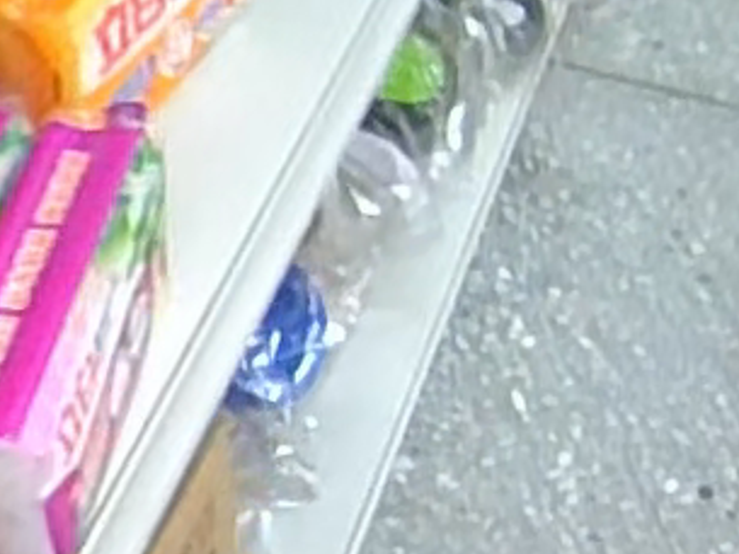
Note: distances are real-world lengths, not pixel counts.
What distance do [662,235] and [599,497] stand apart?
0.306 meters

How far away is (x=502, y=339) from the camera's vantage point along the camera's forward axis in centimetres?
126.4

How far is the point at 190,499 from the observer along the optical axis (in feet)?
1.720

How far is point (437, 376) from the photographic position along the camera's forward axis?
1234 millimetres

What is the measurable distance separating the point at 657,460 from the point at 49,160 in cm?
86.4

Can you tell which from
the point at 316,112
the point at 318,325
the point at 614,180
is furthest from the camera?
the point at 614,180

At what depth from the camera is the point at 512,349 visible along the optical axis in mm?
1257

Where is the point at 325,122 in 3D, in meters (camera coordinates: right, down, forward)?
(-0.016, -0.058, 0.546)

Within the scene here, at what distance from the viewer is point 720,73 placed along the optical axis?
4.961ft

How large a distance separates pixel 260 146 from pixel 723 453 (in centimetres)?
77.7

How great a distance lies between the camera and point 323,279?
929 millimetres

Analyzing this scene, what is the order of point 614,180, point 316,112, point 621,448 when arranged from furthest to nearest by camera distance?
point 614,180, point 621,448, point 316,112

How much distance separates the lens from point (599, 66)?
60.98 inches

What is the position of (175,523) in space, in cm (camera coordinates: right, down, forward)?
(-6.9, 8.7, 51.4)

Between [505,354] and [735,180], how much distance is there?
1.085 feet

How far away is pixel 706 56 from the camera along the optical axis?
5.000 ft

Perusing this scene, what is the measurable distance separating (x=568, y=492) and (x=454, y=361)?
152 mm

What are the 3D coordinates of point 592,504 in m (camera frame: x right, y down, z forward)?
(0.176, 0.180, 1.158)

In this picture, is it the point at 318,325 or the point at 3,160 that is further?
the point at 318,325

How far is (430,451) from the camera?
3.851ft

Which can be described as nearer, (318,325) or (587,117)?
(318,325)

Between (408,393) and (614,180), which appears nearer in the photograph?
(408,393)

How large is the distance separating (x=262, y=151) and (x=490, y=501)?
67.4cm
